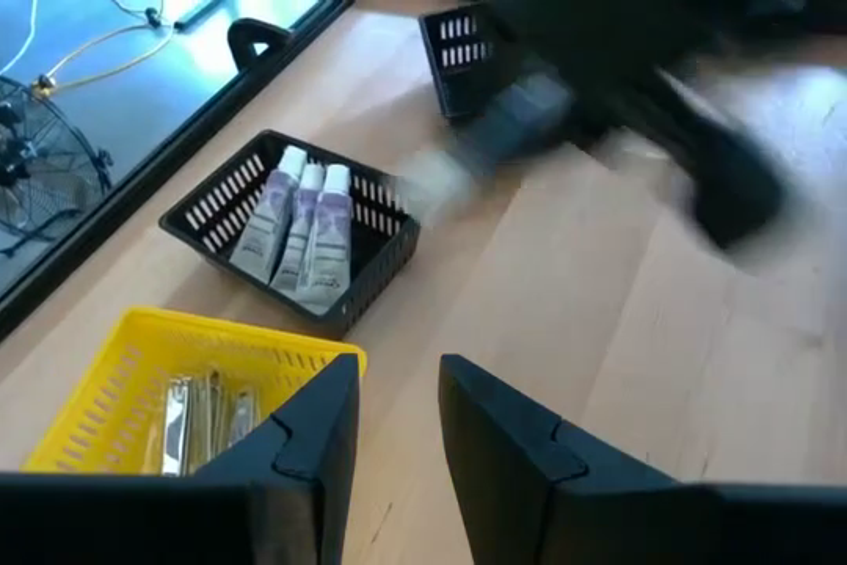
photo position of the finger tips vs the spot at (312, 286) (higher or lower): lower
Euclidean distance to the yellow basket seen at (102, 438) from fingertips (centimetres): 23.3
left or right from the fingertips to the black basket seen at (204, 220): left
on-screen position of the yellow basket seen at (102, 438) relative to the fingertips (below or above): below
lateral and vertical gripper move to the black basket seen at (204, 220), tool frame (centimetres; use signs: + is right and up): -11.6, -2.4
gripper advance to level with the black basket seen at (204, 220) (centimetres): 26.3
